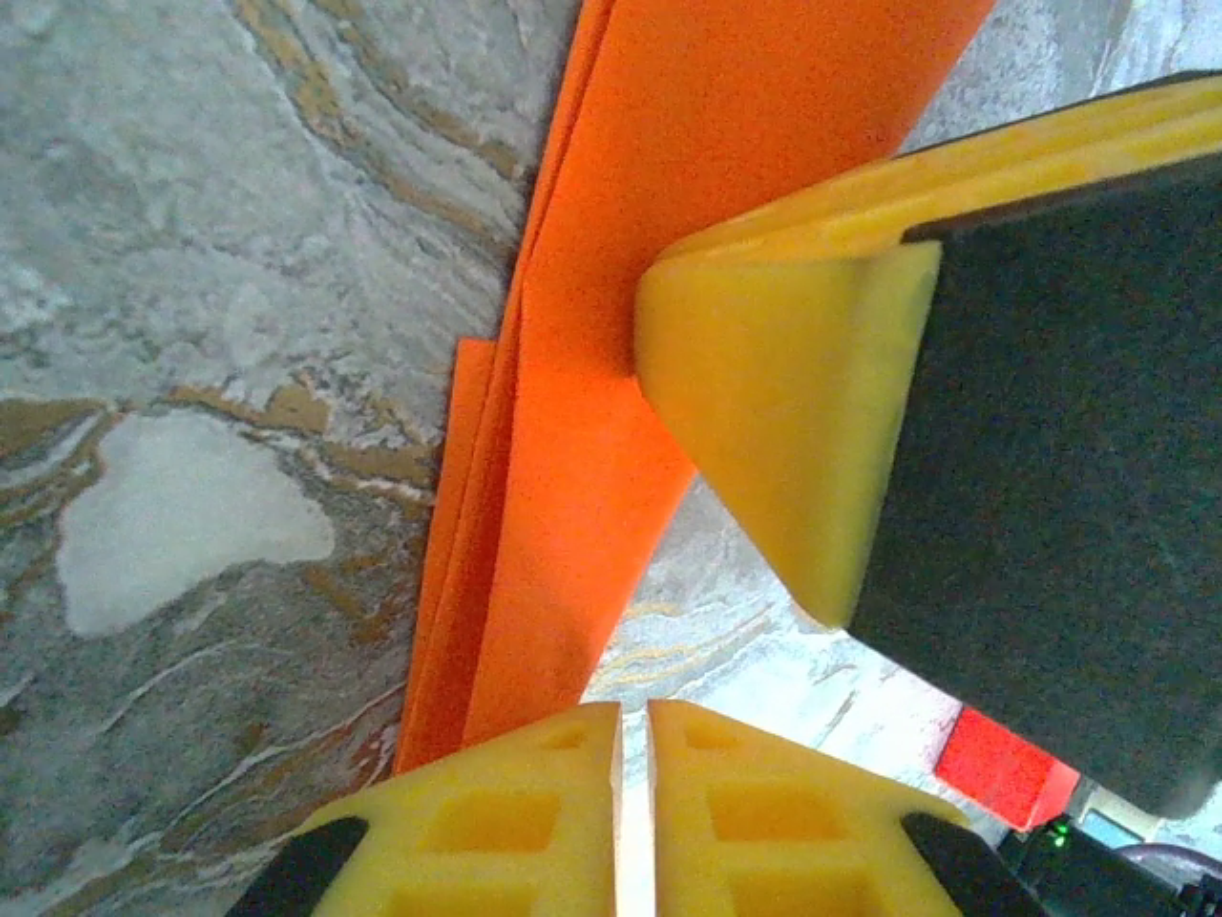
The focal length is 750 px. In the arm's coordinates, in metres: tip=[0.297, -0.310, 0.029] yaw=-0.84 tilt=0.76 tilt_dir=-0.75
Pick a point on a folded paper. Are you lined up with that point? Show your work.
Folded paper: pixel (621, 363)
Going straight down, the gripper lands at: (570, 695)
Gap right in the picture ~ 0.007 m
Gap up in the picture ~ 0.044 m
Picture right, in the arm's axes = (cos(yaw), sin(yaw)) = (cos(-0.84), sin(-0.84)) = (0.667, -0.745)
Picture up, in the arm's axes = (-sin(yaw), cos(yaw)) = (0.745, 0.667)
Move = gap right * picture right + gap up * picture up = 0.007 * (0.667, -0.745) + 0.044 * (0.745, 0.667) = (0.037, 0.024) m
New position = tip + move = (0.297, -0.310) + (0.037, 0.024) = (0.334, -0.286) m
Length of the move = sqrt(0.037**2 + 0.024**2) = 0.044 m
Lined up (within 0.02 m)? 0.044 >= 0.02, so no
